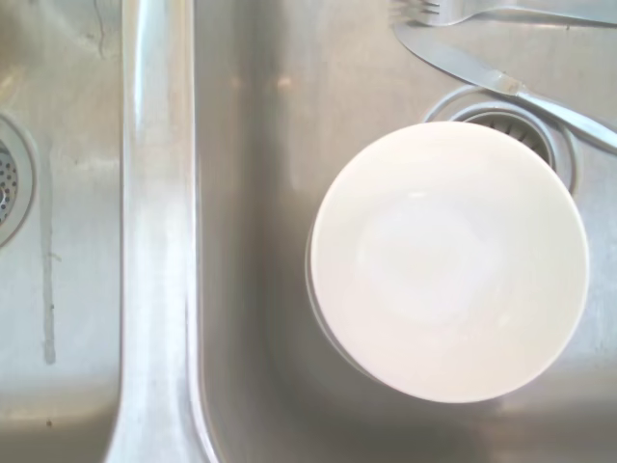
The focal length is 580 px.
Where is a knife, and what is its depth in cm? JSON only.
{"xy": [501, 81], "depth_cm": 43.4}
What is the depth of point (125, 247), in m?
0.22
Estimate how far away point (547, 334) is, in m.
0.33
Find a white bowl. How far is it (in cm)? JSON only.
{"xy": [448, 261], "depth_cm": 34.9}
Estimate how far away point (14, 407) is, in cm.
41.4
